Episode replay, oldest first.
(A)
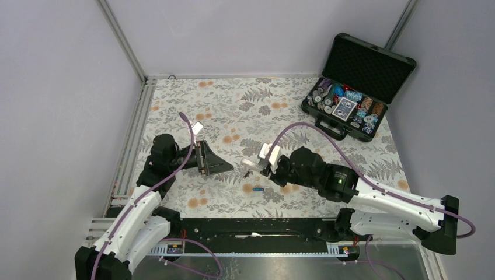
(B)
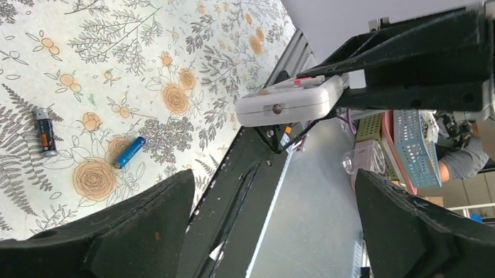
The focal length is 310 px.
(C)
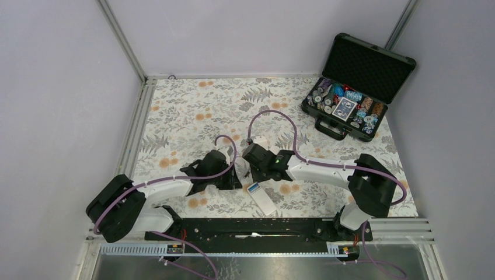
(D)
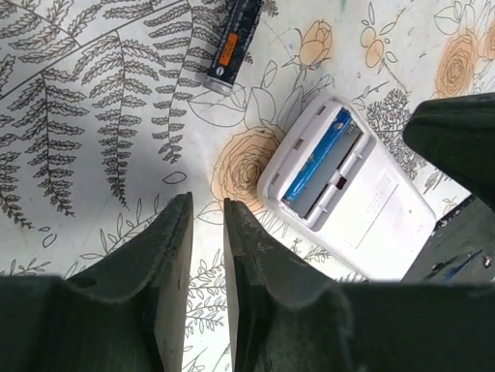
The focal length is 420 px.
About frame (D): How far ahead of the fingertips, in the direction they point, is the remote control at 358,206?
2.2 cm

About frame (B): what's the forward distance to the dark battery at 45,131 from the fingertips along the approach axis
8.9 cm

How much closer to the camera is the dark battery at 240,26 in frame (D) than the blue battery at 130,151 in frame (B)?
18.5 cm

